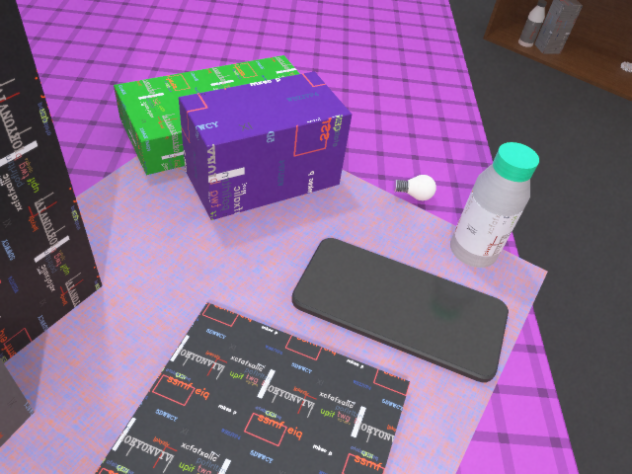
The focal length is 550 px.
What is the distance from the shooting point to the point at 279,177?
0.475 metres

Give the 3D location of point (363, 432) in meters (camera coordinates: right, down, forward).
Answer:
(0.031, 0.125, 0.352)

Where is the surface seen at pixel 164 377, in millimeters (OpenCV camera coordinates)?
(-100, 93, 363)

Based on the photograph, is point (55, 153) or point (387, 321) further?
point (387, 321)

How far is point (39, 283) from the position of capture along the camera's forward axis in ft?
1.179

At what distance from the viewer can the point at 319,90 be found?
47.9cm

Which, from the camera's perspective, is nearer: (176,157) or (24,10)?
(176,157)

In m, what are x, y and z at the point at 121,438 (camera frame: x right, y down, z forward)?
(-0.117, 0.122, 0.333)

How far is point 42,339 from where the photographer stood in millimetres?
383

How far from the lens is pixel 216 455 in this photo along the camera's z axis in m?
0.333

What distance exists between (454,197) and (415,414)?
23.0cm

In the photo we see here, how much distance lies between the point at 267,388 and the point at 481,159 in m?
0.342

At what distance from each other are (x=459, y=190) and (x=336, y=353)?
0.758ft

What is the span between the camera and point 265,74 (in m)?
0.564

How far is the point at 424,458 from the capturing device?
354mm

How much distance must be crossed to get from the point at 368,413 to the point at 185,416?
0.118 m

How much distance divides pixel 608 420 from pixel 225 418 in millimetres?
984

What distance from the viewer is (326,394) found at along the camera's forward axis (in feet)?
1.203

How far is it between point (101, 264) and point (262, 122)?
0.552 feet

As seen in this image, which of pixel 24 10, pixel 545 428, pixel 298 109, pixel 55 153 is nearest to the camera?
pixel 55 153

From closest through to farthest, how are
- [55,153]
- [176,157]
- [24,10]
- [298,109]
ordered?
[55,153] < [298,109] < [176,157] < [24,10]

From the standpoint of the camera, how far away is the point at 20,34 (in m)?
0.265

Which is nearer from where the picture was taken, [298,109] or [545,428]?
[545,428]
